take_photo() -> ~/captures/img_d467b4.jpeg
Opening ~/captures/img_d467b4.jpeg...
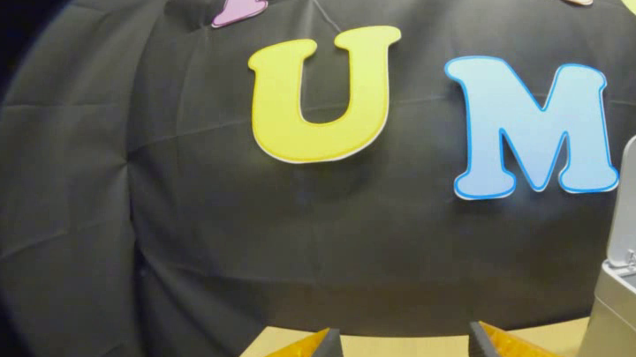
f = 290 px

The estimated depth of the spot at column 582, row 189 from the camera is 364 millimetres.
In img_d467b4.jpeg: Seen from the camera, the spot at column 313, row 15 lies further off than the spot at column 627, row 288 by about 453 millimetres.
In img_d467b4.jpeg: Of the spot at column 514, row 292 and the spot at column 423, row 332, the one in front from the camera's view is the spot at column 514, row 292.
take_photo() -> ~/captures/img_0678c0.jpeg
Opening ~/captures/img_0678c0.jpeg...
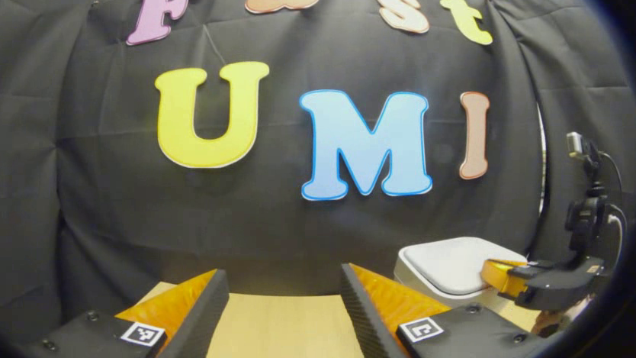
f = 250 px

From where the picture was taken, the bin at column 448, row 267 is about 360 millimetres away.
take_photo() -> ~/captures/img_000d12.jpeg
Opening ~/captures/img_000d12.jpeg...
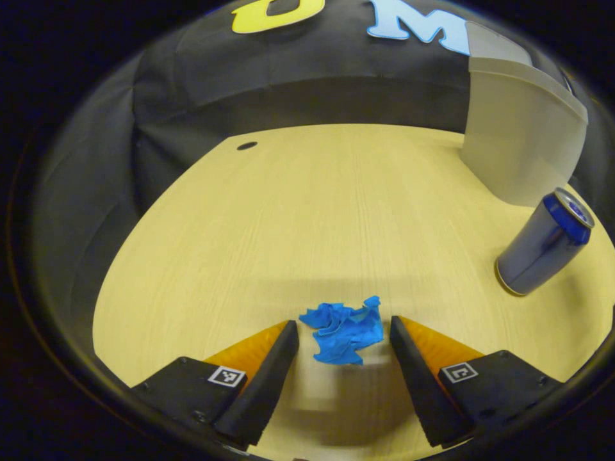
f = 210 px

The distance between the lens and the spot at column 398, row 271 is 168 millimetres.
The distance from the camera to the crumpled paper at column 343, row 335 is 127 millimetres.
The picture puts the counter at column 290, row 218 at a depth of 240 millimetres.
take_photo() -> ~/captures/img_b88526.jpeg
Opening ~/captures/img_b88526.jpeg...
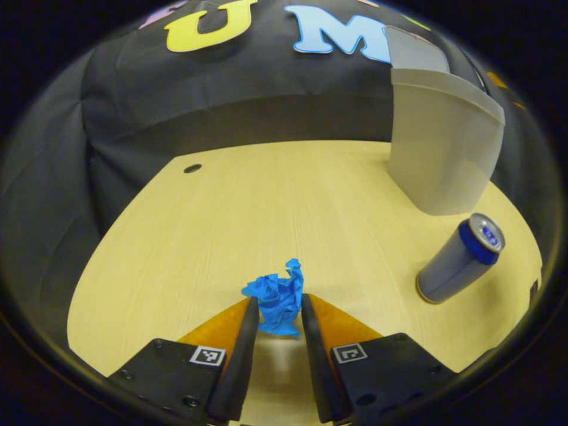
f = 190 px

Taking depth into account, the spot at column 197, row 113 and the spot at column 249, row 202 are 434 millimetres apart.
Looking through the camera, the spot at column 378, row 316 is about 157 millimetres away.
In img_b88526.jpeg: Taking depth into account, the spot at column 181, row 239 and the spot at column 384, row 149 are 614 millimetres apart.
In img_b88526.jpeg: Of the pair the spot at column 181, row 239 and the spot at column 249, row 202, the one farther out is the spot at column 249, row 202.
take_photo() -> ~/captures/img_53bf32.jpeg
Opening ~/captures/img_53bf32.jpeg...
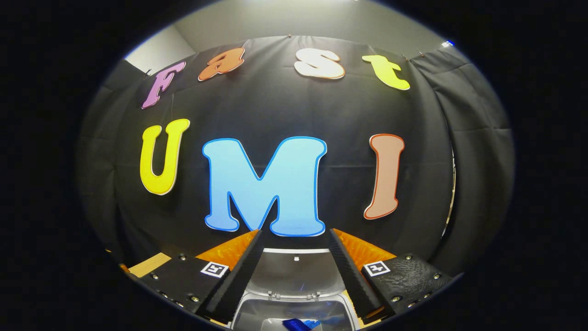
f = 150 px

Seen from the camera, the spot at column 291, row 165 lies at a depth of 352 millimetres.
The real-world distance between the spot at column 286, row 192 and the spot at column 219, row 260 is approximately 274 millimetres.
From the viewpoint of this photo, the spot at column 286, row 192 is 348 millimetres away.
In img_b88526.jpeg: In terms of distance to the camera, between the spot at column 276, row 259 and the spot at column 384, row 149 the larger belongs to the spot at column 384, row 149.
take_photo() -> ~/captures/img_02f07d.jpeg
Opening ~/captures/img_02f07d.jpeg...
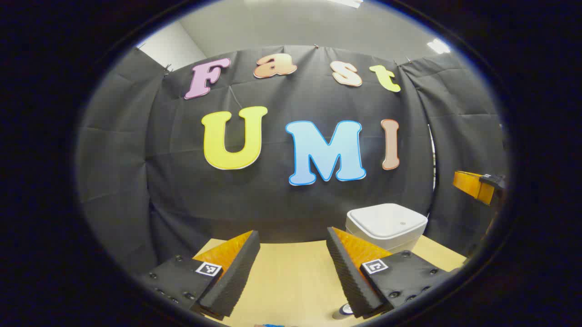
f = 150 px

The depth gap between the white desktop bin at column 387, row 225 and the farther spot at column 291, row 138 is 321 millimetres.
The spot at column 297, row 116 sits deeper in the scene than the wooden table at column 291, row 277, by 213 millimetres.
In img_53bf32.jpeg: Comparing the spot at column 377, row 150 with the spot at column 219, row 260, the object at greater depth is the spot at column 377, row 150.
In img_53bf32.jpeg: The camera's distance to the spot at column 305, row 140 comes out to 359 millimetres.
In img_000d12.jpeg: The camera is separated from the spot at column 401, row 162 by 311 millimetres.
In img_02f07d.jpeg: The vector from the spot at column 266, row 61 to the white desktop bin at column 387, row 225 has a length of 981 millimetres.
